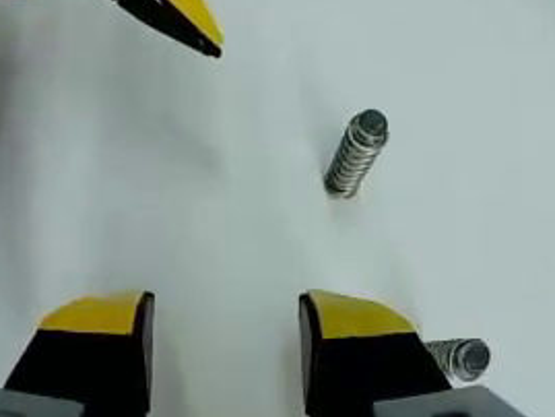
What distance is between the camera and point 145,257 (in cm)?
19.3

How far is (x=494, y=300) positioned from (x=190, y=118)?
184 millimetres

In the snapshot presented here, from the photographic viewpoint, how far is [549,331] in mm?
196

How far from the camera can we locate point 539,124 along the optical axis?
0.803ft

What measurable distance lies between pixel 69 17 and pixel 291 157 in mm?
172

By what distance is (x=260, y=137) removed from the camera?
0.726ft

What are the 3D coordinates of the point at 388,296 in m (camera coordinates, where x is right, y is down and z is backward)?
(0.052, 0.042, -0.197)

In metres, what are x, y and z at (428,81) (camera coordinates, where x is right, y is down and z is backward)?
(0.093, -0.072, -0.247)

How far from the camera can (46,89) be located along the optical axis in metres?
0.219

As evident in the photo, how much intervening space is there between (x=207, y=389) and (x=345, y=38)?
0.209 m

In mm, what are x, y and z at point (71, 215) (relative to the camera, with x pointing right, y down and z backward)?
(-98, 6, -195)

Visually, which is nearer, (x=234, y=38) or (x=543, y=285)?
(x=543, y=285)

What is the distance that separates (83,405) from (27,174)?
0.559ft

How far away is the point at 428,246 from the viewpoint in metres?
0.208

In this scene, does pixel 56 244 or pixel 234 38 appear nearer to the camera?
pixel 56 244

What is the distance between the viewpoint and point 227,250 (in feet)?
0.650

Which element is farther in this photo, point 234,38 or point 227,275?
point 234,38

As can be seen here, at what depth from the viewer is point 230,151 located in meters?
0.217

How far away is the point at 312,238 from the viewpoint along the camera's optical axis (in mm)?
204

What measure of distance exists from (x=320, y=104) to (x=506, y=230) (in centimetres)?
12.5

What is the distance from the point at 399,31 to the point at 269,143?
0.121 m
